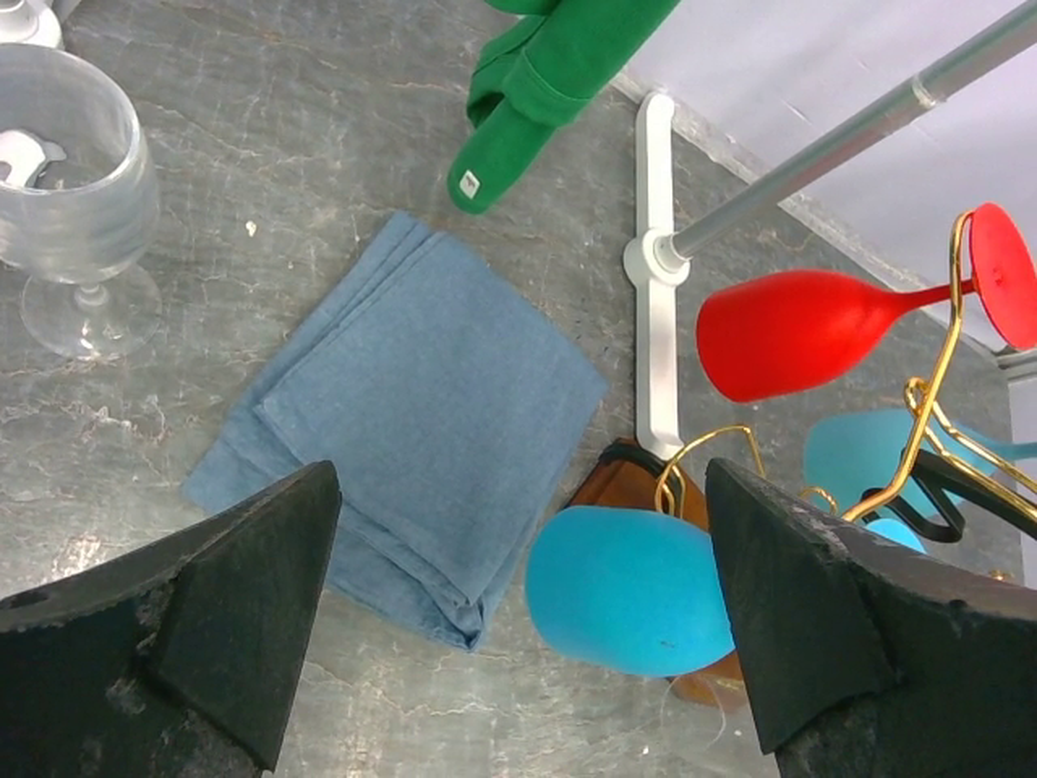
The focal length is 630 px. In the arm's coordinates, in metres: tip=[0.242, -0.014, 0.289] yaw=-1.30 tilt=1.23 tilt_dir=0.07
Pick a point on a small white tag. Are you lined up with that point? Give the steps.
Small white tag: pixel (470, 185)
Spot straight below the gripper: (301, 542)
Error right in the picture ~ 0.062 m
Error up in the picture ~ 0.209 m
Picture right, in the arm's axes = (cos(yaw), sin(yaw)) = (cos(-1.30), sin(-1.30)) = (0.267, -0.964)
Picture up, in the arm's axes = (-sin(yaw), cos(yaw)) = (0.964, 0.267)
Move = error right * picture right + error up * picture up = 0.062 * (0.267, -0.964) + 0.209 * (0.964, 0.267) = (0.218, -0.004) m
Target = tip + move = (0.242, -0.014) + (0.218, -0.004) = (0.460, -0.018) m
Length of the move = sqrt(0.218**2 + (-0.004)**2) = 0.218 m
Lined up (within 0.02 m)? 0.218 >= 0.02, so no
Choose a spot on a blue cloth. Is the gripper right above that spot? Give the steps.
Blue cloth: pixel (448, 401)
Spot straight below the gripper: (301, 542)
Error right in the picture ~ 0.086 m
Error up in the picture ~ 0.097 m
Picture right, in the arm's axes = (cos(yaw), sin(yaw)) = (cos(-1.30), sin(-1.30)) = (0.267, -0.964)
Picture up, in the arm's axes = (-sin(yaw), cos(yaw)) = (0.964, 0.267)
Move = error right * picture right + error up * picture up = 0.086 * (0.267, -0.964) + 0.097 * (0.964, 0.267) = (0.116, -0.057) m
Target = tip + move = (0.242, -0.014) + (0.116, -0.057) = (0.358, -0.071) m
Length of the move = sqrt(0.116**2 + (-0.057)**2) = 0.129 m
Lined up (within 0.02 m)? 0.129 >= 0.02, so no
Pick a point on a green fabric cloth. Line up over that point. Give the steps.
Green fabric cloth: pixel (538, 73)
Spot straight below the gripper: (301, 542)
Error right in the picture ~ 0.059 m
Error up in the picture ~ 0.215 m
Picture right, in the arm's axes = (cos(yaw), sin(yaw)) = (cos(-1.30), sin(-1.30)) = (0.267, -0.964)
Picture up, in the arm's axes = (-sin(yaw), cos(yaw)) = (0.964, 0.267)
Move = error right * picture right + error up * picture up = 0.059 * (0.267, -0.964) + 0.215 * (0.964, 0.267) = (0.223, 0.001) m
Target = tip + move = (0.242, -0.014) + (0.223, 0.001) = (0.465, -0.013) m
Length of the move = sqrt(0.223**2 + 0.001**2) = 0.223 m
Lined up already (within 0.02 m)? 0.223 >= 0.02, so no
